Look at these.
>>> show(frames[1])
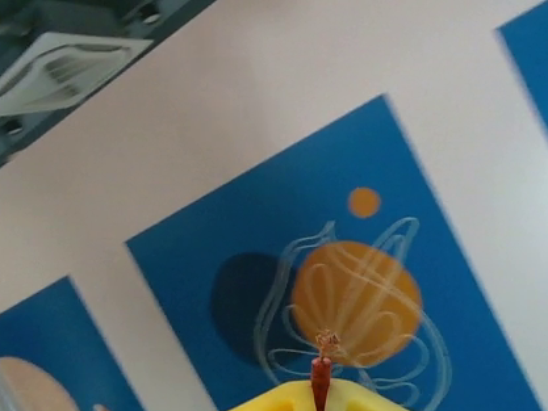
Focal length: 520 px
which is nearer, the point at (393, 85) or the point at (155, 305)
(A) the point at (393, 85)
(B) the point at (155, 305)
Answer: A
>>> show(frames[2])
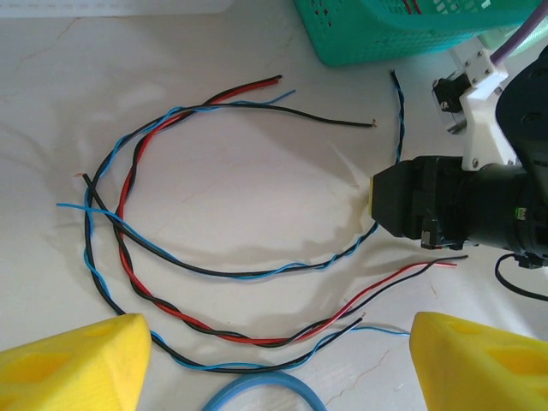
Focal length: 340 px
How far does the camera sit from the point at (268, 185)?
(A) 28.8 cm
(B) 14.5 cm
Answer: A
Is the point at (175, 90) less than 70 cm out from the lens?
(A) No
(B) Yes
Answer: B
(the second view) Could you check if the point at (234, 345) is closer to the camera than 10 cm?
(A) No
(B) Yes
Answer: A
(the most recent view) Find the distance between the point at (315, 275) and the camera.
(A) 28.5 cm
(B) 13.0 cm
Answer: A
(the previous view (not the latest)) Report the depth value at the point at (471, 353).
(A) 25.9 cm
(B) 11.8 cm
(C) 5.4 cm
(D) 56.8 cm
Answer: D
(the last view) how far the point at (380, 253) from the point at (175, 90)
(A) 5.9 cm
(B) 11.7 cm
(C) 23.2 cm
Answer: C
